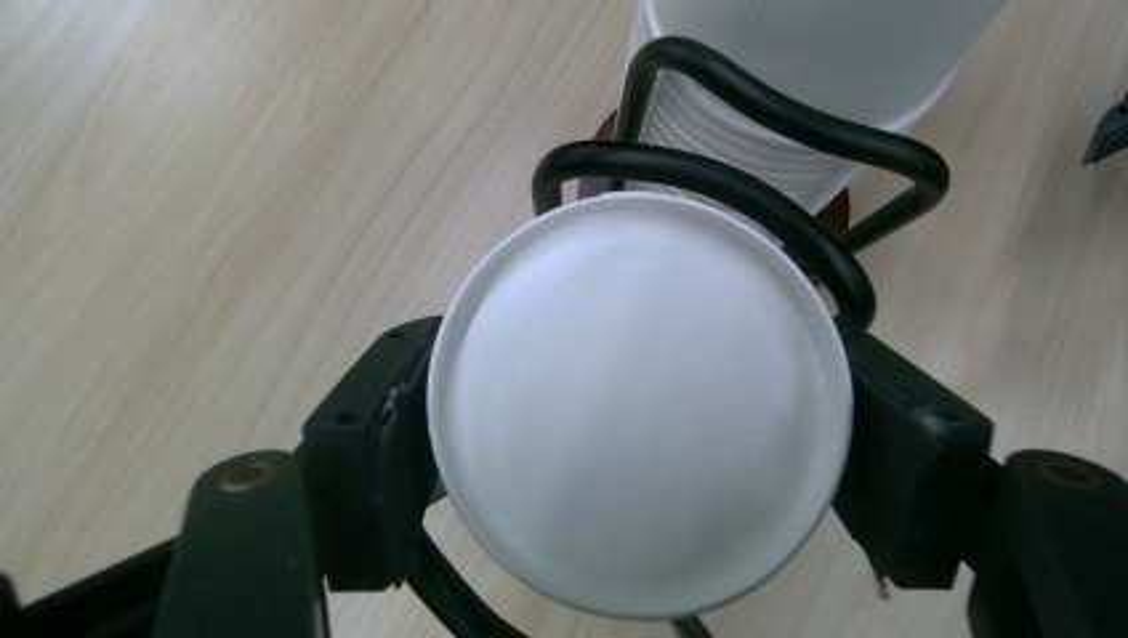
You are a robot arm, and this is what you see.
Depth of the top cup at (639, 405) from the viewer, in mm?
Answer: Around 75 millimeters.
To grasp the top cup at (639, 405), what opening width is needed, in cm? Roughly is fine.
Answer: That'd be about 5 centimeters.
